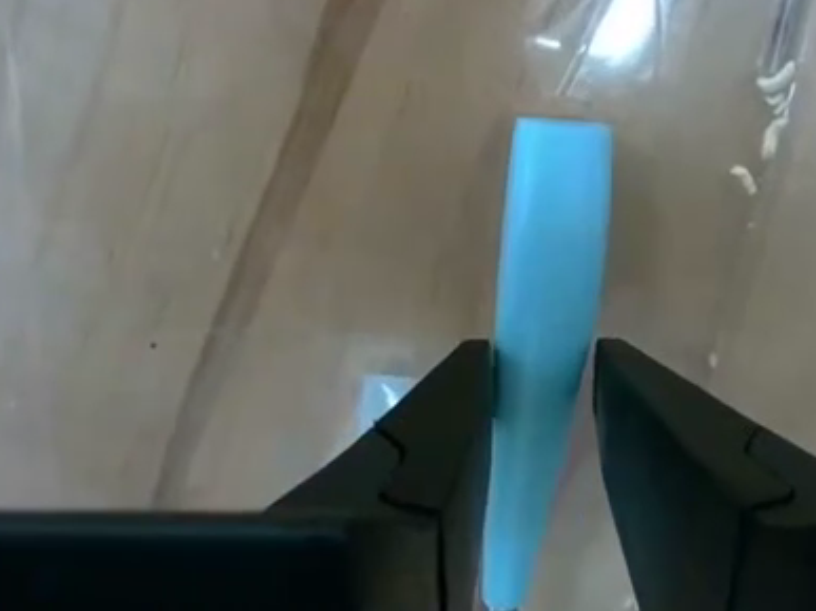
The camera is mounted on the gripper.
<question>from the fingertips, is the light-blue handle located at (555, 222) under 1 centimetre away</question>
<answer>No</answer>
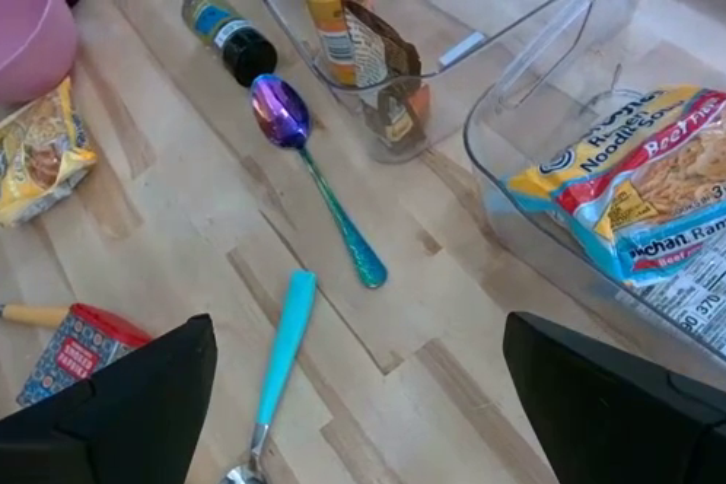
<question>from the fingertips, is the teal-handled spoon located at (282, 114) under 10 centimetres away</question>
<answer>No</answer>
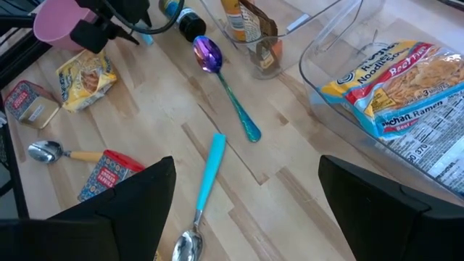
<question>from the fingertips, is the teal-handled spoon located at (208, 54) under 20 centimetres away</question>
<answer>No</answer>
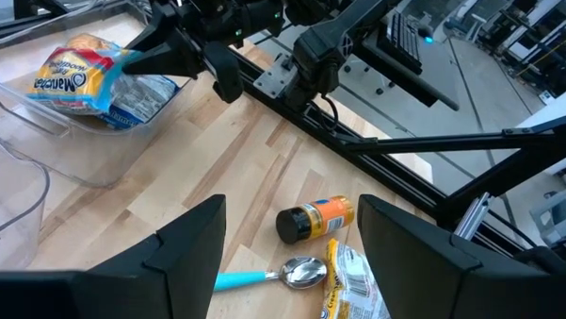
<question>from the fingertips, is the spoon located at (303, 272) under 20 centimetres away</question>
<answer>No</answer>
